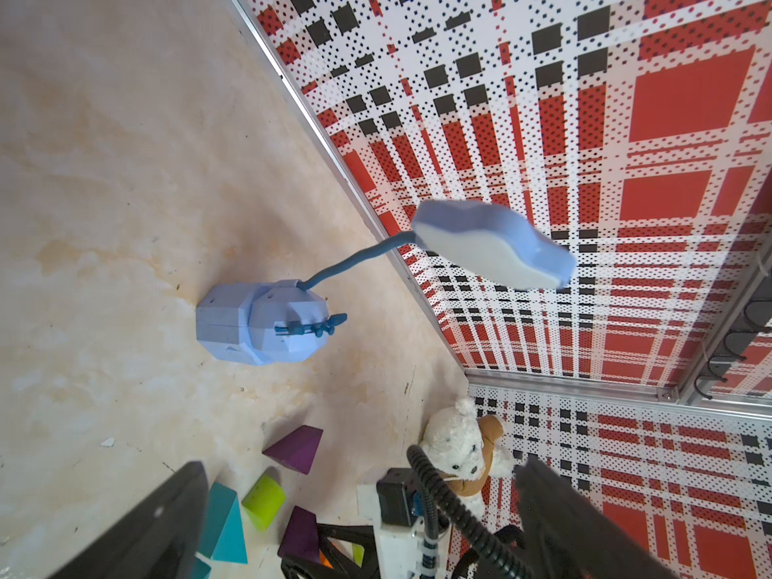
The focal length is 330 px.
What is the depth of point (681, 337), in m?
0.571
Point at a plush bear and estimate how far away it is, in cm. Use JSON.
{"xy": [459, 439], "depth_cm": 59.1}
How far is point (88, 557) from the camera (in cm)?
6.3
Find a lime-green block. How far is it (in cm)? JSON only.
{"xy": [263, 502], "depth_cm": 29.5}
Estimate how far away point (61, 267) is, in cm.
19.0
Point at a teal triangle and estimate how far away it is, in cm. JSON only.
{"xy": [230, 549], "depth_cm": 24.6}
